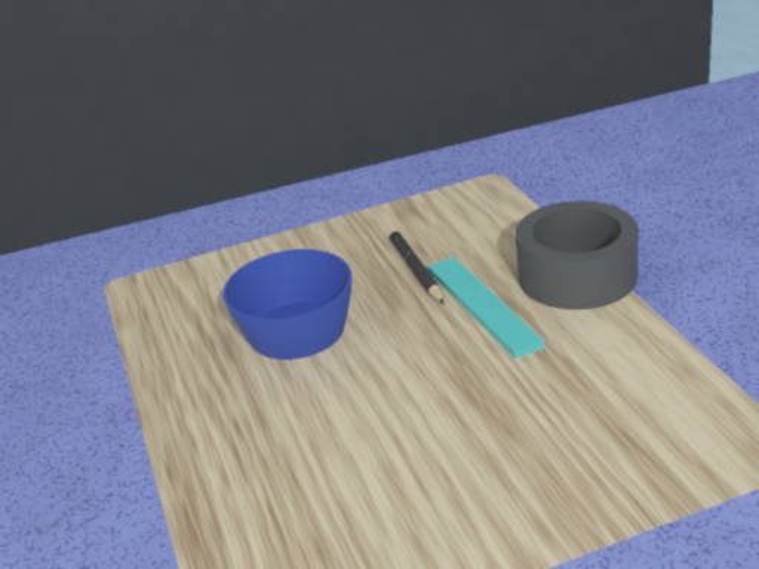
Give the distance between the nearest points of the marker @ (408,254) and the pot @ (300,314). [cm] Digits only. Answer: 7.2
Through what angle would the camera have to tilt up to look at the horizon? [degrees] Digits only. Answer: 32
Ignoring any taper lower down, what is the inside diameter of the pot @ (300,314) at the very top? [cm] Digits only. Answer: 10.5
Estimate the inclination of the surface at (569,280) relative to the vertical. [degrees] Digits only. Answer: 0
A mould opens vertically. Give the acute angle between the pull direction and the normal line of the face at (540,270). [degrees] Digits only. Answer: 90
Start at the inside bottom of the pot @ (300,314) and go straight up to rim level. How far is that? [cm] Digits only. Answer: 4.7
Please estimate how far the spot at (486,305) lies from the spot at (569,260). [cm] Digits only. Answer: 8.2
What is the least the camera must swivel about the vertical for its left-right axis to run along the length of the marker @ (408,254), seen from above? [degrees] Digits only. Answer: 72
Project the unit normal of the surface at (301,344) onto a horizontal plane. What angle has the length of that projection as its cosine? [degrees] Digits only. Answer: 17
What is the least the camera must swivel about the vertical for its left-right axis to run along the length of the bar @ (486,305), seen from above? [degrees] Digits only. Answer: 66
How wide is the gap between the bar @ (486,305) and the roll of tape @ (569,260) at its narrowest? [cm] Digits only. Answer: 2.8
